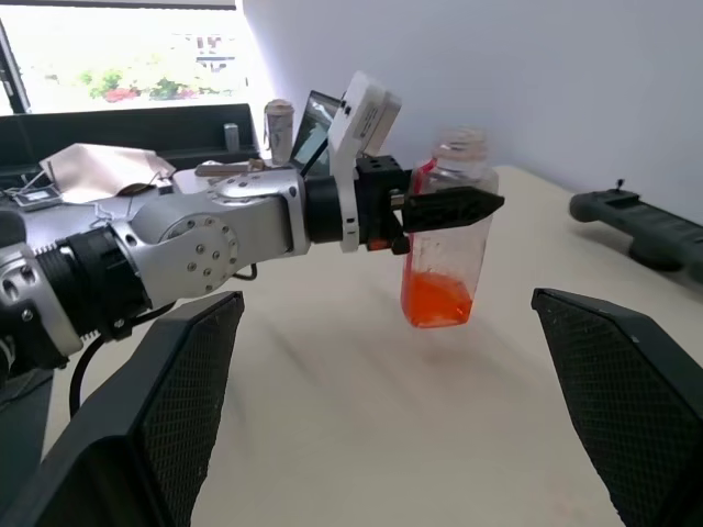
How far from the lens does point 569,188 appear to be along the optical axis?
763 mm

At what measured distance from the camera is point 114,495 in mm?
56

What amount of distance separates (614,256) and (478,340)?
286mm

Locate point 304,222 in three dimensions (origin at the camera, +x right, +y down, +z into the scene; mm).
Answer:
(-32, -30, 310)

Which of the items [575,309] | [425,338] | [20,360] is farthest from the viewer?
[425,338]

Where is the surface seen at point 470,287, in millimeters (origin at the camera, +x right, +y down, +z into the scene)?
(111, 21, 393)

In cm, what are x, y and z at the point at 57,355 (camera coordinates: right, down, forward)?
(-16.5, 5.2, 24.1)

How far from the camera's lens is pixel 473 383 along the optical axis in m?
0.37

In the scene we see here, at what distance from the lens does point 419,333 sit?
0.42 m

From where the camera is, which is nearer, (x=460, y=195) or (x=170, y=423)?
(x=170, y=423)

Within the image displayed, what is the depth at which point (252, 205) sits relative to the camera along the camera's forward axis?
285 millimetres

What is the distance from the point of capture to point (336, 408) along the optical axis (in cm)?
34.4

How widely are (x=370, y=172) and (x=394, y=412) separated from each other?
0.19 meters

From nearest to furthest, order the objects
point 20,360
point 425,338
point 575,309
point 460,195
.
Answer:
point 575,309, point 20,360, point 460,195, point 425,338

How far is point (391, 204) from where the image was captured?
1.037ft

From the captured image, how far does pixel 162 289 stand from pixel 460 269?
0.24 metres

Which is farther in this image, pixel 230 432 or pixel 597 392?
pixel 230 432

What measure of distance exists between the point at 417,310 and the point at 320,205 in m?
0.15

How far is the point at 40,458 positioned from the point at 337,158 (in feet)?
0.94

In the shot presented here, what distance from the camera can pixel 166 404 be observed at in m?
0.06

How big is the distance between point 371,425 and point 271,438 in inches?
2.99

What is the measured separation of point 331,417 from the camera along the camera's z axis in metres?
0.34

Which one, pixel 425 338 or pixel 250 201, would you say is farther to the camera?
pixel 425 338
